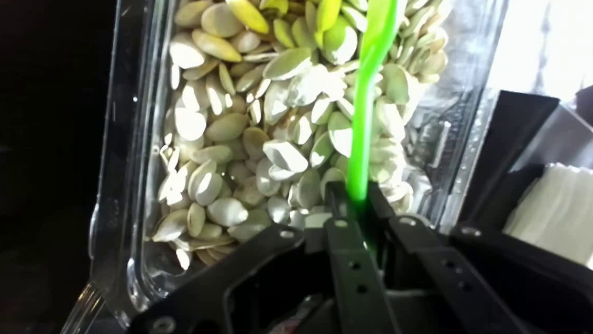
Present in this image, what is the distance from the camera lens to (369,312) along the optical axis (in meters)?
0.079

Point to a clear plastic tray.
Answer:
[128, 128]

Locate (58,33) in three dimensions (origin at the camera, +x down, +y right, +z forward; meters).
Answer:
(-0.056, -0.099, 0.157)

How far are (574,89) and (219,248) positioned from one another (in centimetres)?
25.7

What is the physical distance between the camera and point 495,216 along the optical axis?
233 millimetres

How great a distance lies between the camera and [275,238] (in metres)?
0.117

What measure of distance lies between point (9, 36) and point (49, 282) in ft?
0.376

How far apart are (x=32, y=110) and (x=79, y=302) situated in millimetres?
98

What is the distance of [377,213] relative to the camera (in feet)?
0.459

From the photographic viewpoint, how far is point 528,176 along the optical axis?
0.230 metres

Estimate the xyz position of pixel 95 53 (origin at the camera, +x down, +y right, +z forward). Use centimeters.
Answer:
(-4.9, -8.7, 16.3)

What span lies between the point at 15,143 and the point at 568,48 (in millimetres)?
318

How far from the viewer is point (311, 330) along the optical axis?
0.085 metres

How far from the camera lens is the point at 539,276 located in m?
0.103

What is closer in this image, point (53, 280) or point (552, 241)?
point (53, 280)

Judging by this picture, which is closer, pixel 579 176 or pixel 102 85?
pixel 102 85

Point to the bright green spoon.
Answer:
(364, 106)

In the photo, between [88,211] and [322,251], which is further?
[88,211]

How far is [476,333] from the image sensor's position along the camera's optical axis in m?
0.075
